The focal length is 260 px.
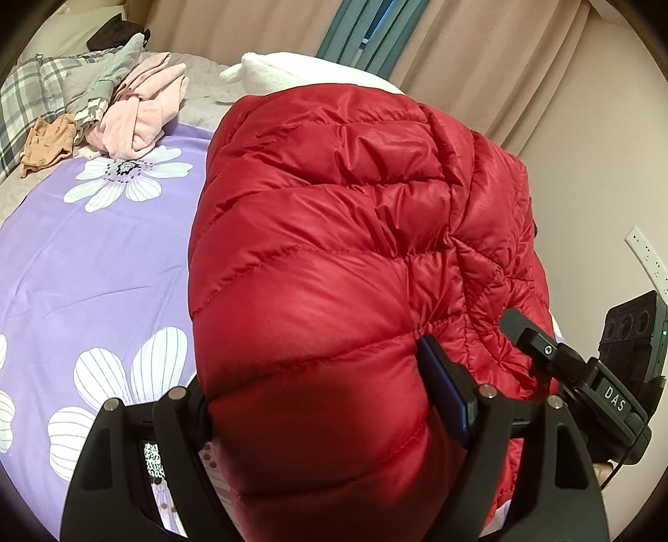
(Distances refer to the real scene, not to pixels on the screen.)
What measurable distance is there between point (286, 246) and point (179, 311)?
0.216 m

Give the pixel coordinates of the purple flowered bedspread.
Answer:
[96, 250]

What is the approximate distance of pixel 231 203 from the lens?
0.270 ft

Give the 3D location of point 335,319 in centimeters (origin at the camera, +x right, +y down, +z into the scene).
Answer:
(0.0, 1.2, 6.9)

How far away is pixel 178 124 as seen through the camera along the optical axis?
1.375 ft

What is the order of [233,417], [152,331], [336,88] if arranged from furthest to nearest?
[152,331], [336,88], [233,417]

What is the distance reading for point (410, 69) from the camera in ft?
2.959

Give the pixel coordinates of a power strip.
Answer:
(649, 259)

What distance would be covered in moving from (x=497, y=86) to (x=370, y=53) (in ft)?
2.293

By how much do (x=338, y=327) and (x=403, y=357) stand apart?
27 millimetres

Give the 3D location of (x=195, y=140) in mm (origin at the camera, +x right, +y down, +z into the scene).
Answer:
(-295, -281, 431)

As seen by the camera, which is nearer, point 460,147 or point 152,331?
point 460,147

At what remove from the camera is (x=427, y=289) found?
0.097m

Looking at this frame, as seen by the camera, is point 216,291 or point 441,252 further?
point 441,252

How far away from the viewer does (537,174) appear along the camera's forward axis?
1037mm

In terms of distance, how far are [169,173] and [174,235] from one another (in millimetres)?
170

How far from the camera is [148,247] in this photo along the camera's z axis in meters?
0.258

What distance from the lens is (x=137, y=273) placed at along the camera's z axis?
23.0 centimetres

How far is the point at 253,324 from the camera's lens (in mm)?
65
